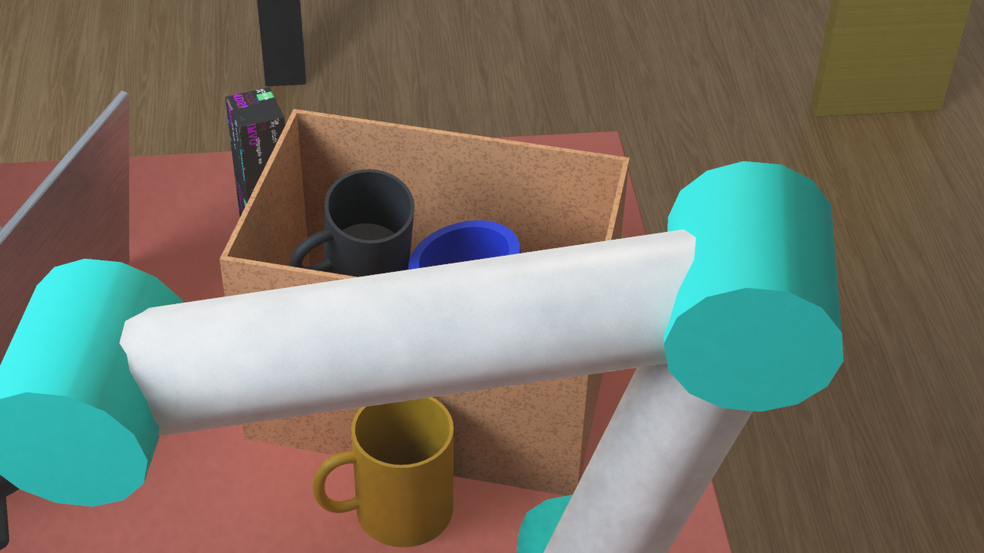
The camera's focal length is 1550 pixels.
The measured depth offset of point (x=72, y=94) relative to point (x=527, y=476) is 1.59 metres.
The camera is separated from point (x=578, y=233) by 1.39 metres.
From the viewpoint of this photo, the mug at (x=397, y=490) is 1.25 metres away.
